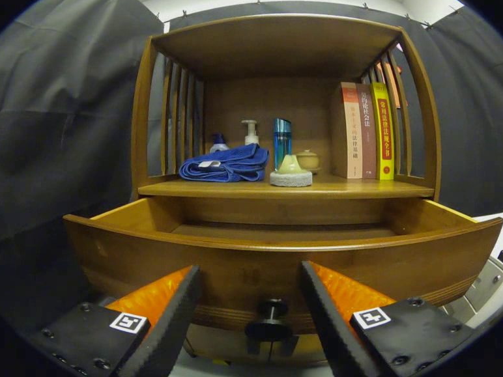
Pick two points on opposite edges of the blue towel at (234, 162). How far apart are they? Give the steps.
Actual size ≈ 19.8 cm
Edge pixels: (181, 165), (267, 161)
Apparent size = √((267 − 181)² + (165 − 161)²) = 86 px
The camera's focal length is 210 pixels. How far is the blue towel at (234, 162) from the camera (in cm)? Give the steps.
Depth = focal length × actual size ÷ apparent size = 210 × 19.8 ÷ 86 = 48.3 cm
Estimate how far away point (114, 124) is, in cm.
80.7
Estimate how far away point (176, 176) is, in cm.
53.5
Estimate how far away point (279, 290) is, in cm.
15.3
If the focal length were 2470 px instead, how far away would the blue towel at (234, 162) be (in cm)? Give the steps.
Depth = focal length × actual size ÷ apparent size = 2470 × 19.8 ÷ 86 = 568.7 cm
